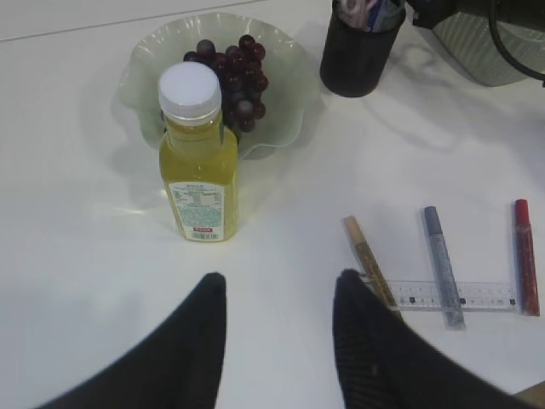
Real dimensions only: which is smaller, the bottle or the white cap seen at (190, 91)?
the white cap
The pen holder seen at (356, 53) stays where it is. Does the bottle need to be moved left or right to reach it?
right
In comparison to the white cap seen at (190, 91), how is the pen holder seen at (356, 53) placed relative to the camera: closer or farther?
farther
